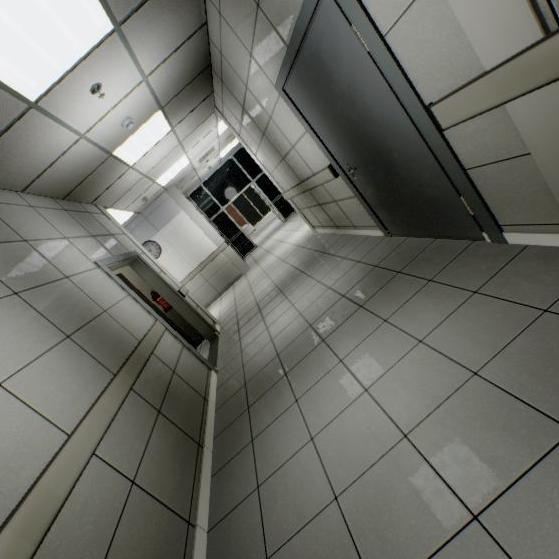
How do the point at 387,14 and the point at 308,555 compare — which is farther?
the point at 387,14

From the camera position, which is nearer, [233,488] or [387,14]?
[387,14]

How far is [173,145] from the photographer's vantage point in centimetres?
658

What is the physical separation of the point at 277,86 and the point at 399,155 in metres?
1.73

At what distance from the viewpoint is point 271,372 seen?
3379 millimetres

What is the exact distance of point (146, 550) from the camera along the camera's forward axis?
5.63 feet

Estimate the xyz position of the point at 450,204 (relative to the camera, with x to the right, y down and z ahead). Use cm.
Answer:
(137, -59, 258)

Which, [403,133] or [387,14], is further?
[403,133]

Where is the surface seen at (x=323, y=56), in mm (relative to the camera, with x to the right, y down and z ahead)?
(342, -1728, 2568)

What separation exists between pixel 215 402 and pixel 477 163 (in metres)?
3.47

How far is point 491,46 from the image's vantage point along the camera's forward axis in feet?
4.88

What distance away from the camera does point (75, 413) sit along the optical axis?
204cm

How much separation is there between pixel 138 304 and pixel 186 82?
3.26 m

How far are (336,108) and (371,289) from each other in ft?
5.67

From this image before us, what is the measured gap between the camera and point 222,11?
3.44 m

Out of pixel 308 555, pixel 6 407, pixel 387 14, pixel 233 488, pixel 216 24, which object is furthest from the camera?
pixel 216 24

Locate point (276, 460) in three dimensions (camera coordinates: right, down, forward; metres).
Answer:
(-0.02, 1.30, 2.23)

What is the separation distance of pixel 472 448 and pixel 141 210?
30.7 feet

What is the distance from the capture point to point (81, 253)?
3.95m

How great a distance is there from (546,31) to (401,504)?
206 centimetres

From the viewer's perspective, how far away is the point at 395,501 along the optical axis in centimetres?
144

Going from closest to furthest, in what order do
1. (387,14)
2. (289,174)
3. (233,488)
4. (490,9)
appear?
(490,9) < (387,14) < (233,488) < (289,174)

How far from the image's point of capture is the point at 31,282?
2.71 meters
